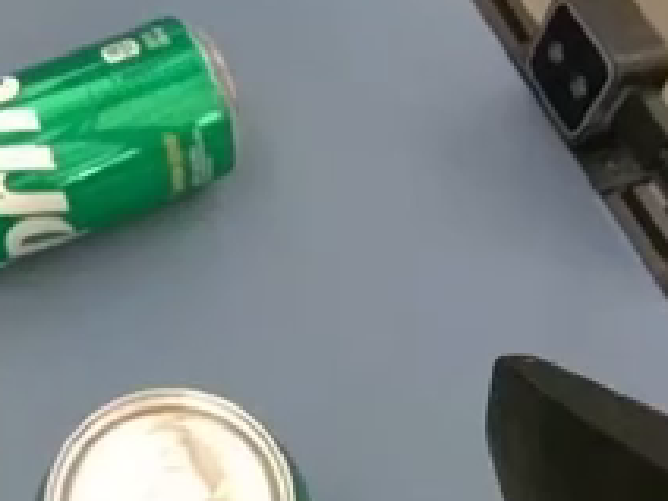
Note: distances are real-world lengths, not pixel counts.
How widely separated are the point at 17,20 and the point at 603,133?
26.3 centimetres

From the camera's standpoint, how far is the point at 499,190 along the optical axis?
0.437 metres

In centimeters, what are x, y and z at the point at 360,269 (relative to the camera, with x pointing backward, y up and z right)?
(-40.8, -0.7, 0.8)

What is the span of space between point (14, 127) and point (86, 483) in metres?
0.164

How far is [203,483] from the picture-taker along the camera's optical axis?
0.743 ft

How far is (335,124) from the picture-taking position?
0.447m

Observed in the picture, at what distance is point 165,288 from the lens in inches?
15.46

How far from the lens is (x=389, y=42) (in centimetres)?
47.6

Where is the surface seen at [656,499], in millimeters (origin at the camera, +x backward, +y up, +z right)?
(-83, -19, 24)

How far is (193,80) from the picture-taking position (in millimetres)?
368

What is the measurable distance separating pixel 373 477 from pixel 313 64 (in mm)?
192

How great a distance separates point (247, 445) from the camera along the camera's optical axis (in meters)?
0.232

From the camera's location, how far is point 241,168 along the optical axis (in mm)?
428

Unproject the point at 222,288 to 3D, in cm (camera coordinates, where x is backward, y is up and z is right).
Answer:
(-39.6, -1.5, -4.5)

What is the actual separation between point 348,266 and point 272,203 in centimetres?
4.1

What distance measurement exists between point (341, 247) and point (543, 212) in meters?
0.084

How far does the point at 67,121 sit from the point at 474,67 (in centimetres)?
20.1

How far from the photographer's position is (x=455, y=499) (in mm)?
363
